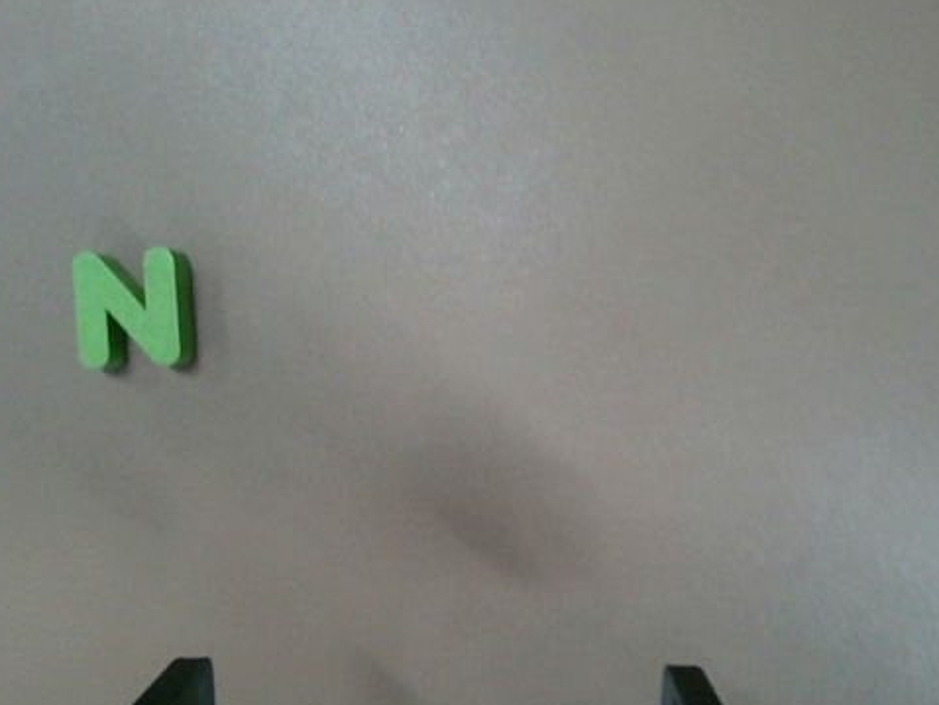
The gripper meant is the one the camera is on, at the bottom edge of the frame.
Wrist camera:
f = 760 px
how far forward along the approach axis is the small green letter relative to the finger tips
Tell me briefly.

Around 0.047 meters to go.

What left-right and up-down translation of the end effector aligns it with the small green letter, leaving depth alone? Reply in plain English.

0.089 meters to the left and 0.086 meters up to line up with the small green letter.

